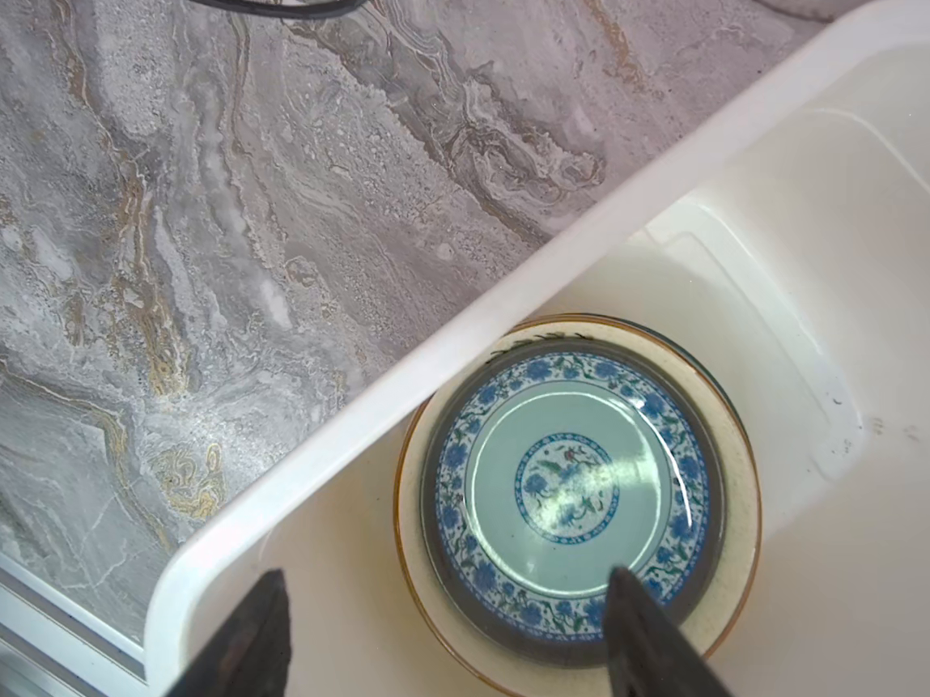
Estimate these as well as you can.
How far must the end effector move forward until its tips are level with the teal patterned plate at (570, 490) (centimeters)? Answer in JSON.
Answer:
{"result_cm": 15.1}
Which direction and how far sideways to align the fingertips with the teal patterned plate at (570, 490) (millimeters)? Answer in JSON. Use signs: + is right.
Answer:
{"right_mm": 67}
